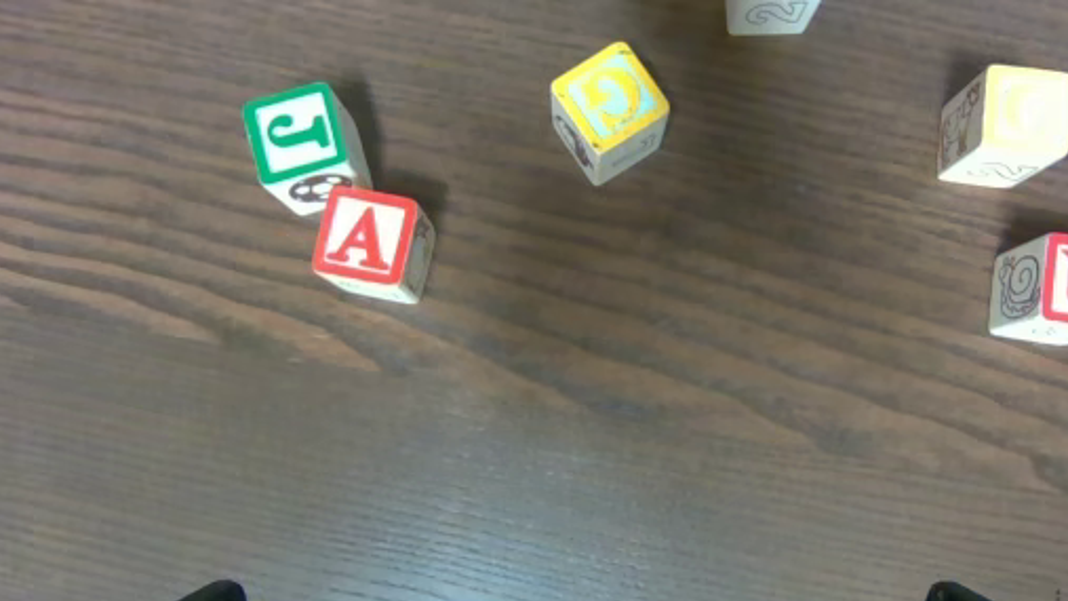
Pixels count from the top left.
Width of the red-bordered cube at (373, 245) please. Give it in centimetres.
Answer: 3.6 centimetres
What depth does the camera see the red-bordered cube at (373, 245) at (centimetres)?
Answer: 22.3 centimetres
